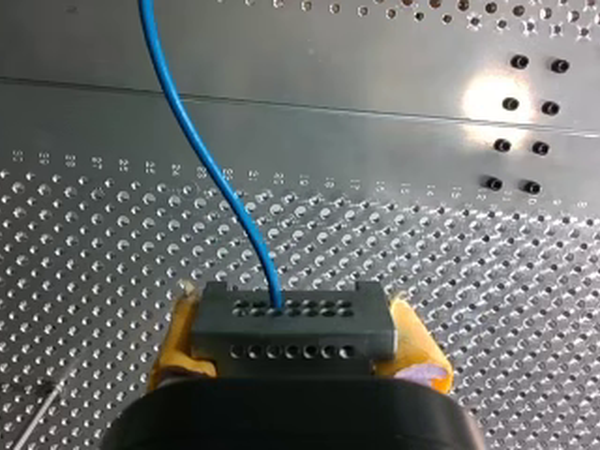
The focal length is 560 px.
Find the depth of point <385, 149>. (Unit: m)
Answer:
Approximately 0.435 m.
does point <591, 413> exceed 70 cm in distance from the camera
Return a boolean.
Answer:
False
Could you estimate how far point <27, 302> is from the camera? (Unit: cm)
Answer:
Approximately 46.1 cm.
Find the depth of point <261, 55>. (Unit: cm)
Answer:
Approximately 41.2 cm.
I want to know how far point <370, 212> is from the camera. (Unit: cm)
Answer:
Approximately 44.9 cm.
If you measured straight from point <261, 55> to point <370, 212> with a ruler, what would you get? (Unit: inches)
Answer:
Approximately 5.7 in.
